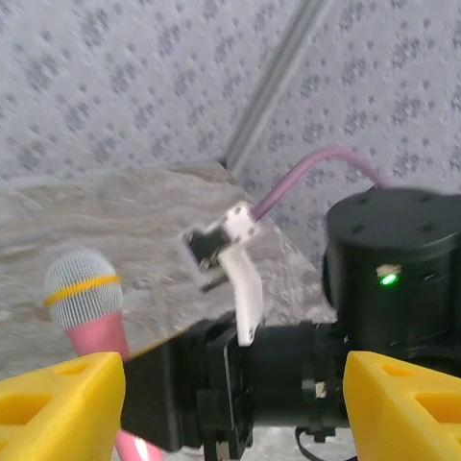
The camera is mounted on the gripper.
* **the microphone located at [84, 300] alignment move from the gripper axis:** left by 95 millimetres / down by 71 millimetres
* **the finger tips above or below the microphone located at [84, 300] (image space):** below
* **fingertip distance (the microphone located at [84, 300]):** 174 millimetres
